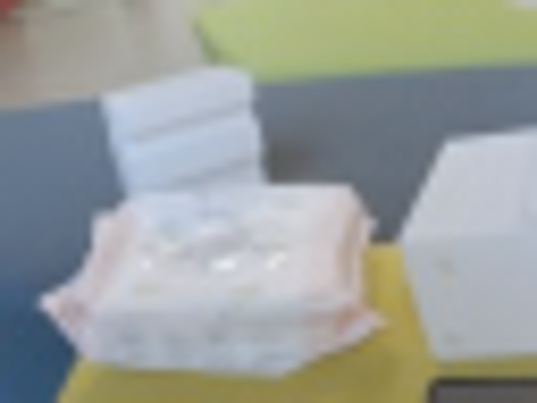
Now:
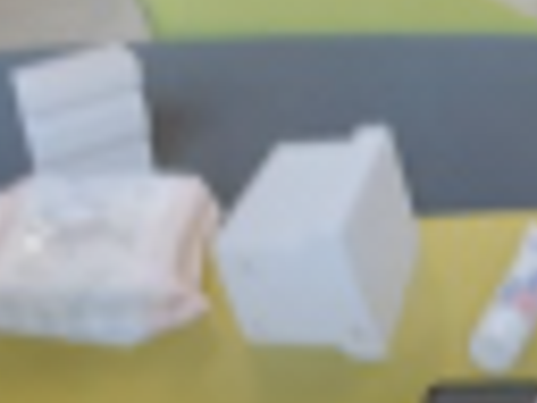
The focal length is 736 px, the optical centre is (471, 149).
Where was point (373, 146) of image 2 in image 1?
out of view
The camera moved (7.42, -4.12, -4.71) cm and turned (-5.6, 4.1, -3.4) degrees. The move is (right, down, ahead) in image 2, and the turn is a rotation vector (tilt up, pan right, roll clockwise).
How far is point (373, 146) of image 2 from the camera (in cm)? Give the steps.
In image 1: out of view, so can't triangulate
Estimated depth ≈ 39.0 cm
